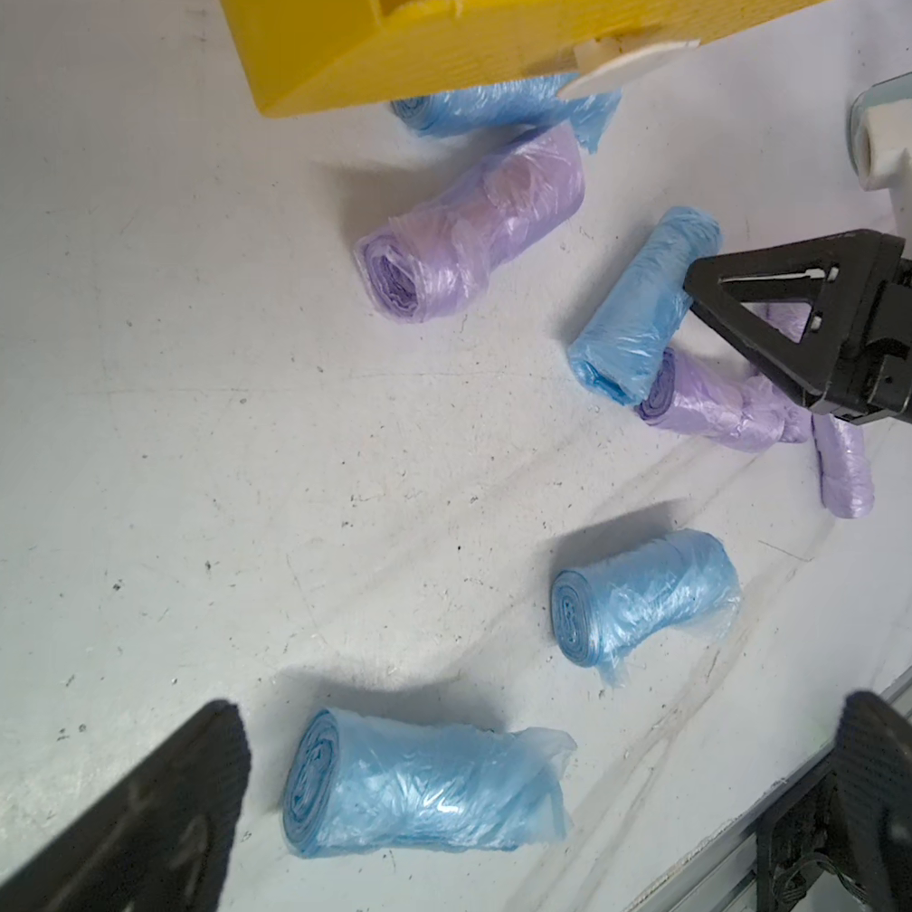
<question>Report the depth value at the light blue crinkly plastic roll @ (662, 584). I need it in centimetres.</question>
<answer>About 30.0 cm.</answer>
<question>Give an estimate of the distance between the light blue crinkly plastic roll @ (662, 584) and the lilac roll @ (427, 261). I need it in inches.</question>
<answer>About 7.5 in.</answer>
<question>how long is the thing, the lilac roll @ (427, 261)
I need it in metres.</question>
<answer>About 0.105 m.</answer>
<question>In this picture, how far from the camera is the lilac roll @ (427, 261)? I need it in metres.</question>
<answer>About 0.209 m.</answer>
